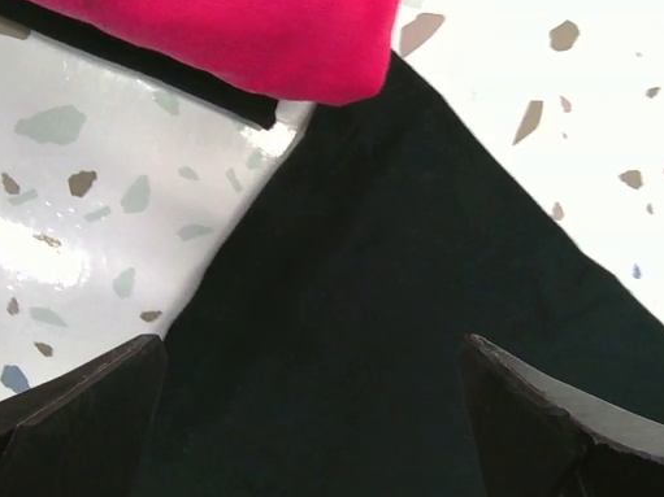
Would you say the point at (377, 138) or the point at (155, 47) is farther from the camera? -> the point at (377, 138)
Would you say the point at (572, 300) or the point at (433, 122) is farther from the camera? -> the point at (572, 300)
Would you say the point at (25, 200) or the point at (430, 387) is farther from the camera? -> the point at (430, 387)
Range to the point at (598, 212) (inches)? -> roughly 11.0 inches
